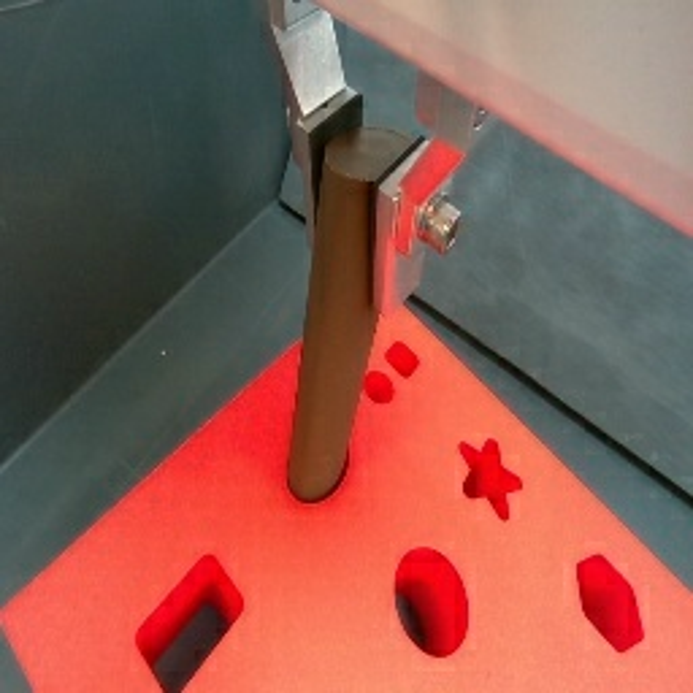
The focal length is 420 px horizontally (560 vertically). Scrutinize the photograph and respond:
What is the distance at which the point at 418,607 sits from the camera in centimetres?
21.8

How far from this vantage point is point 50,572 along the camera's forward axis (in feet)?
0.519

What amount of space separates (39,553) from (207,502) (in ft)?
0.304

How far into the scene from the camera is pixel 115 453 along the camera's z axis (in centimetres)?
23.6

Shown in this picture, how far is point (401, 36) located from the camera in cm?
8.1

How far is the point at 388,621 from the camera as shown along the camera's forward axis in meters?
0.178

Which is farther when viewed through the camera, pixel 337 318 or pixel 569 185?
pixel 569 185

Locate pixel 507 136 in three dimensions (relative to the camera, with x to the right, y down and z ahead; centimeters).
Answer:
(13.6, -12.7, 33.9)

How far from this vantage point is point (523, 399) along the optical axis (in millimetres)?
335

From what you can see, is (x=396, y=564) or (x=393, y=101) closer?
(x=396, y=564)

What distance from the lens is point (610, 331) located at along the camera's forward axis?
0.325 m

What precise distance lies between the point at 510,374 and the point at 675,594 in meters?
0.154

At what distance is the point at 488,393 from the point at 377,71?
0.231 m

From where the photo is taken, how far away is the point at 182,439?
0.247 metres

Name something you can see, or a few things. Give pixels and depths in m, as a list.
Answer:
- oval peg [339,326]: 0.142 m

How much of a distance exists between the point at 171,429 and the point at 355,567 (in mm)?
131

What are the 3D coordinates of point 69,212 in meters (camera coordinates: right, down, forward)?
(-0.144, -0.054, 0.223)

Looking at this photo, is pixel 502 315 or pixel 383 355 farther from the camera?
pixel 502 315
